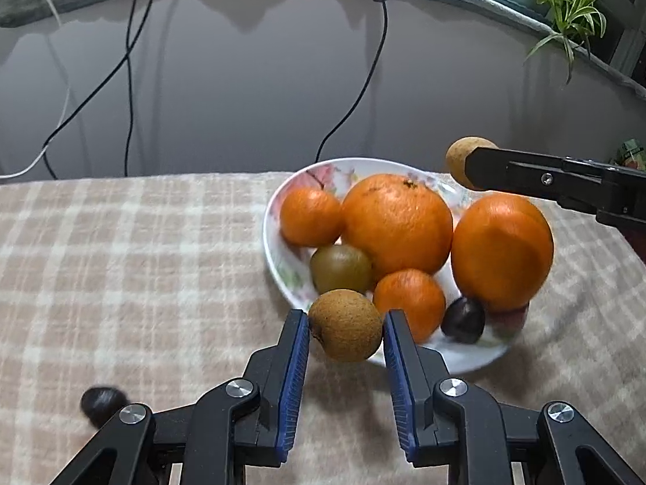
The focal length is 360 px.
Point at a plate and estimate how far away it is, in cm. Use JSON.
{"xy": [287, 263], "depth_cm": 19.2}
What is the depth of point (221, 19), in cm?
31.8
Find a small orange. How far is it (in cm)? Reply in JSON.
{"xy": [412, 292], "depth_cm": 17.5}
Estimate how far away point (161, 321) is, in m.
0.174
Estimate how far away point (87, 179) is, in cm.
23.1
